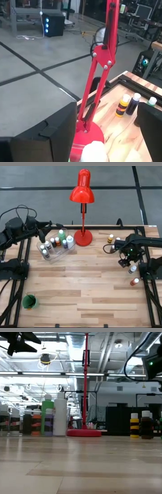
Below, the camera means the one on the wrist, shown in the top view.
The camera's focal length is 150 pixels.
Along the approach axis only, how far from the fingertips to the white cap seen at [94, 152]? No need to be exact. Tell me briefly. 11 cm ahead.
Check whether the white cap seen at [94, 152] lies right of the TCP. no
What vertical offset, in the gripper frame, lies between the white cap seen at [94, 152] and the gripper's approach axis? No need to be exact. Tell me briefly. I'd say 16 cm down.
